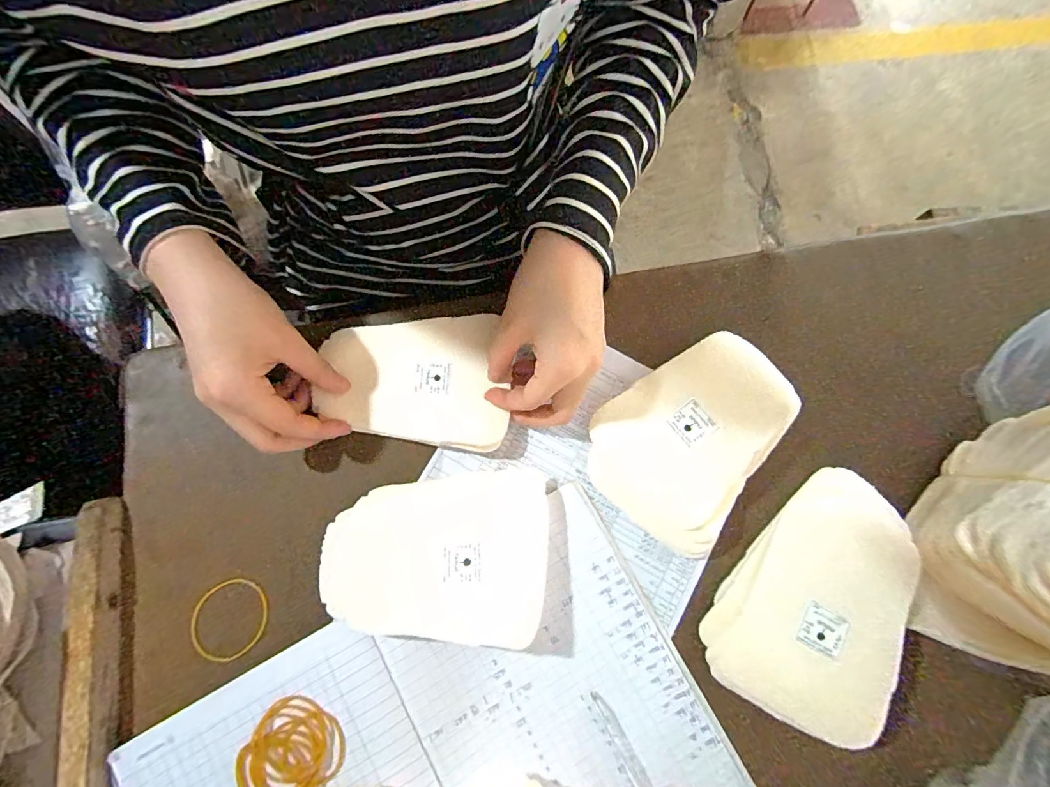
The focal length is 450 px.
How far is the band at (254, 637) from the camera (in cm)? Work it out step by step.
Endpoints: (229, 578), (229, 663)
True size ≈ 5.8 cm
Size in pixels = 663 - 578 = 85 px
Distance from the camera = focal length * true size / size in pixels = 450 * 5.8 / 85 = 30.7 cm
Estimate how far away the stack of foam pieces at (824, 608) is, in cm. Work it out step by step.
Endpoints: (885, 498), (766, 713)
True size ≈ 16.2 cm
Size in pixels = sqrt((885 - 766)^2 + (713 - 498)^2) = 246 px
Distance from the camera = focal length * true size / size in pixels = 450 * 16.2 / 246 = 29.6 cm
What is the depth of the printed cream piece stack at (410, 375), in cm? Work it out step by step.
Endpoints: (315, 412), (510, 413)
True size ≈ 14.4 cm
Size in pixels = sqrt((510 - 315)^2 + (413 - 412)^2) = 195 px
Distance from the camera = focal length * true size / size in pixels = 450 * 14.4 / 195 = 33.2 cm
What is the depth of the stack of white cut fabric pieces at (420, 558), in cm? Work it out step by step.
Endpoints: (320, 558), (549, 558)
True size ≈ 15.3 cm
Size in pixels = 549 - 320 = 229 px
Distance from the camera = focal length * true size / size in pixels = 450 * 15.3 / 229 = 30.1 cm
